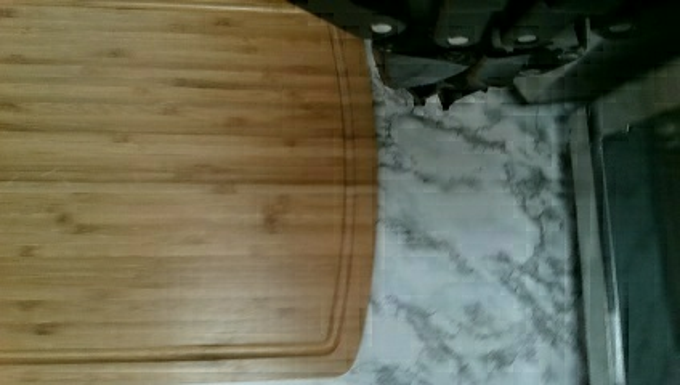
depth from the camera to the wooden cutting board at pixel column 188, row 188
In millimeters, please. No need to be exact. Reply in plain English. I'd say 357 mm.
